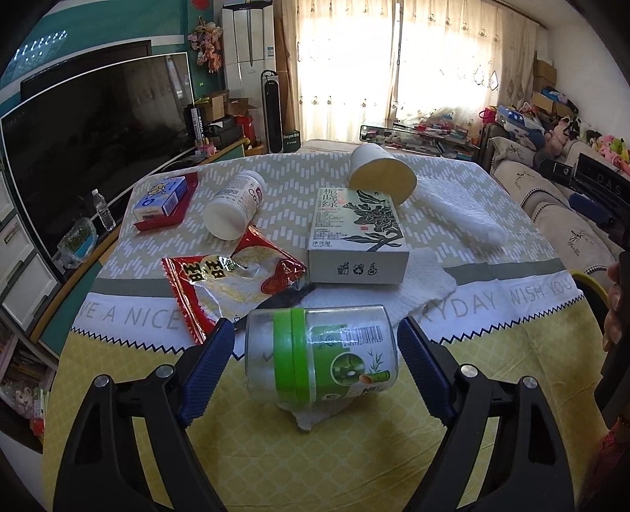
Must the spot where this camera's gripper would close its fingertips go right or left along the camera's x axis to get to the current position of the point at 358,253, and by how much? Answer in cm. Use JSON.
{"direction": "right", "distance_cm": 3.1}

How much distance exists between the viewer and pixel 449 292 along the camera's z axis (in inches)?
7.12

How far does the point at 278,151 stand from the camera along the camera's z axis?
2260 millimetres

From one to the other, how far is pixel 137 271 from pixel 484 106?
3087 mm

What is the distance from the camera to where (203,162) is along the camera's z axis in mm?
1421

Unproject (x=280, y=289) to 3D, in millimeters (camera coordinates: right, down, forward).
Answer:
(-23, 21, 172)

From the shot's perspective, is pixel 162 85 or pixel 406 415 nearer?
pixel 406 415

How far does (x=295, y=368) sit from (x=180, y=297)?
98 mm

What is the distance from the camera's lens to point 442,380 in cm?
6.5

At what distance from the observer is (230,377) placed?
136 millimetres

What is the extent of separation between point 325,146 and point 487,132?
1.670 m

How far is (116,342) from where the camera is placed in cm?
14.5

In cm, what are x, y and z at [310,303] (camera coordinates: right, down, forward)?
(-0.2, 3.2, 17.8)

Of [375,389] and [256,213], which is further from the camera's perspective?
[256,213]

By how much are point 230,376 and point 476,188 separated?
0.405 metres

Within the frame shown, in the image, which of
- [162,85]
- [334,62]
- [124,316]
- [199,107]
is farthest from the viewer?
[334,62]

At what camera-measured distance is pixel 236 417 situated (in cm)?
11.7

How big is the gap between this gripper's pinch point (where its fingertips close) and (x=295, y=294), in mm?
48

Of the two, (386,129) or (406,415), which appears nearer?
(406,415)

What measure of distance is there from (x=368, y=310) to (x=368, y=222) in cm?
9.1

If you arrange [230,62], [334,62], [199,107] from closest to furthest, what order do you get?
1. [199,107]
2. [230,62]
3. [334,62]

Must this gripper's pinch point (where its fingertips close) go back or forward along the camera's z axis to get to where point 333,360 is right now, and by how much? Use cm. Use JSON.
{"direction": "back", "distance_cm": 3.2}

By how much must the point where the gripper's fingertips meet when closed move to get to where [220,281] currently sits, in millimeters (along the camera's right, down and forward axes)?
(-68, -19, 39)

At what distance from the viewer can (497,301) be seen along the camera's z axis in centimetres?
16.9

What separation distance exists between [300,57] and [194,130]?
1505 mm

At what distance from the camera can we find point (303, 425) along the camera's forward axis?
11.2cm

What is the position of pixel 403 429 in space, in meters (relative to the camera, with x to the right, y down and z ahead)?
(0.053, 0.099, 0.109)
